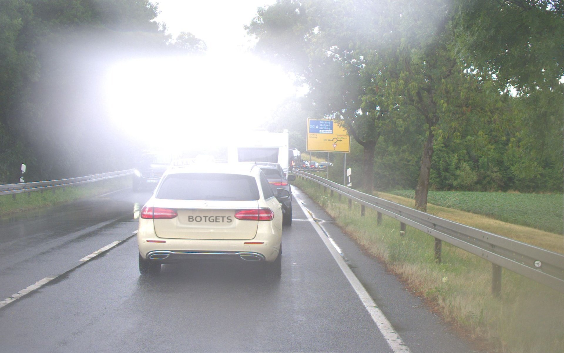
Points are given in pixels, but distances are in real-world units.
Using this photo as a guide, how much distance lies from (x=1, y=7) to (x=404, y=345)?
30525 mm

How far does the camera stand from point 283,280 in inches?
504

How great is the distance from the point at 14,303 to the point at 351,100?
41542mm

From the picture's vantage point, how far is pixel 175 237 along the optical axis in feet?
39.5

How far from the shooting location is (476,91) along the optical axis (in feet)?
124

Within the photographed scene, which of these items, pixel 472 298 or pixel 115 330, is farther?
pixel 472 298

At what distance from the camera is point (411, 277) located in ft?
43.1

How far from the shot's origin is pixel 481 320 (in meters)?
9.01

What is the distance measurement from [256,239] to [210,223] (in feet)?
1.92

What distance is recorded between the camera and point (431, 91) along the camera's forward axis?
35694 mm

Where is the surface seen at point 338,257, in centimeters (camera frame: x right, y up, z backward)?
(93, -134, -1607)

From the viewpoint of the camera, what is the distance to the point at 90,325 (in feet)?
30.3

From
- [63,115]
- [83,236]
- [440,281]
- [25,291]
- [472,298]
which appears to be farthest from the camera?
[63,115]

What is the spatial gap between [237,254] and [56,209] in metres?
22.4

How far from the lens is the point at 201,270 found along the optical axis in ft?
39.4

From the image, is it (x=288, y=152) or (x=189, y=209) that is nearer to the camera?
(x=189, y=209)

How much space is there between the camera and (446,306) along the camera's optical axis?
1053 centimetres

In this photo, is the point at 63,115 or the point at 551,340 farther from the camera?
the point at 63,115

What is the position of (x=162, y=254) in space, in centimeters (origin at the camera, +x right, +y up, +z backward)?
(-140, -96, -1199)

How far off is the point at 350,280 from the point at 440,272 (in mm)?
1276

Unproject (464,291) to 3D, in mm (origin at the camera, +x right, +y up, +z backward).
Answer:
(2070, -1324, -11312)

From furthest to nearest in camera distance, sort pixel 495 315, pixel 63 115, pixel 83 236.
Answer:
pixel 63 115, pixel 83 236, pixel 495 315

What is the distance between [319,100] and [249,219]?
1577 inches
